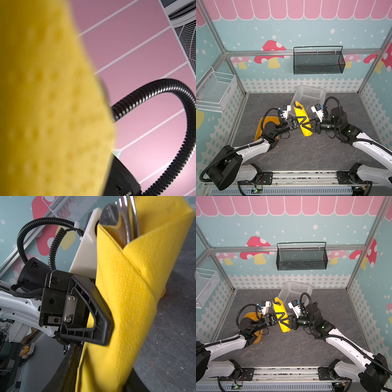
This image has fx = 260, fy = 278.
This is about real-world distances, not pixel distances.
The spot at pixel column 138, row 15 from the spot at pixel column 100, row 54, distance? Reply in plain English.
About 14.6 cm apart.

Determine the distance from the spot at pixel column 129, row 46 to the spot at pixel column 121, row 44. Reply in plain English.
2.5 cm

How far away does the spot at pixel column 121, row 44 sit from the point where this was shot? Reply in plain English.
I'd estimate 80.9 cm.

Looking at this photo, what's the depth of the spot at pixel column 100, row 54? Reply in plain English.
It's roughly 78.3 cm from the lens.

Find the distance between the spot at pixel column 160, row 165 and the camera. Reply in plain English.
Approximately 83.6 cm.

Are the camera and the spot at pixel column 152, row 121 more than 40 cm apart? Write 1 for yes and 0 for no.
1

